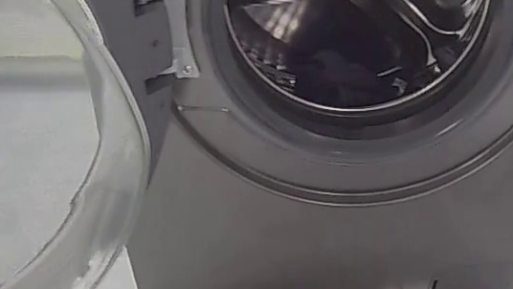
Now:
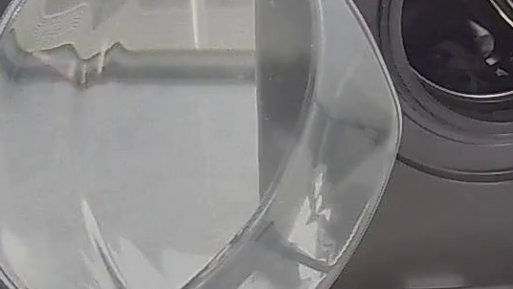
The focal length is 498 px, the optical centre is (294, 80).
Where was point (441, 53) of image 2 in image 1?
[315, 63]
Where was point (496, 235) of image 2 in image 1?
[377, 259]
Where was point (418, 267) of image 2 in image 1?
[297, 288]
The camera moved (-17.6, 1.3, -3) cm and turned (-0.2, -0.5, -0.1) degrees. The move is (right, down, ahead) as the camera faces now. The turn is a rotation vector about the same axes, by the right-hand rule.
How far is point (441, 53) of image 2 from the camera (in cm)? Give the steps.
In image 1: (315, 63)
Lens distortion: small
Corrected for the turn = (315, 63) rotated by (0.2, 0.5, 0.1) degrees = (319, 61)
Shift in x = 319 - 441 = -122 px
Pixels from centre = 319 - 294 = 25 px
Depth = (focal length * move right - pixels from centre * move ahead) / shift = (498 * (-17.6) - 25 * (-3)) / (-122) = (-8764.8 - (-75)) / (-122) = -8689.8 / (-122) = 71.2 cm
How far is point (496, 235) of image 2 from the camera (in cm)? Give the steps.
In image 1: (377, 259)
Lens distortion: too large to triangulate
Depth ~ 67.4 cm
